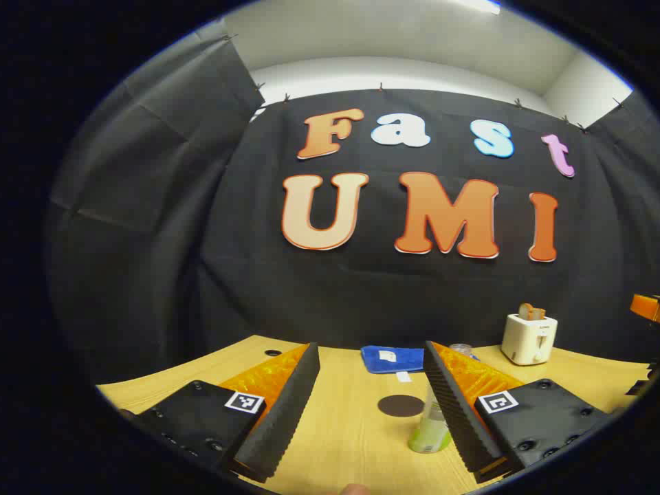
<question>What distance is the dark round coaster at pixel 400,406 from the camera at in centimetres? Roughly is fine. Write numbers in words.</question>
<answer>Twenty-eight centimetres</answer>
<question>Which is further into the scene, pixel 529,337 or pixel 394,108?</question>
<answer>Pixel 394,108</answer>
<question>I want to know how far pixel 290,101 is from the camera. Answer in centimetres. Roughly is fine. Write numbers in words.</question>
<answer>Seventy-nine centimetres</answer>
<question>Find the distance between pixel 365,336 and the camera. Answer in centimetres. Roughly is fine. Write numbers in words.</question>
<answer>Sixty-five centimetres</answer>
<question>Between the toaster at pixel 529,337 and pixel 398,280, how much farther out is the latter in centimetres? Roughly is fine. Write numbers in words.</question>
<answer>Twenty-nine centimetres</answer>
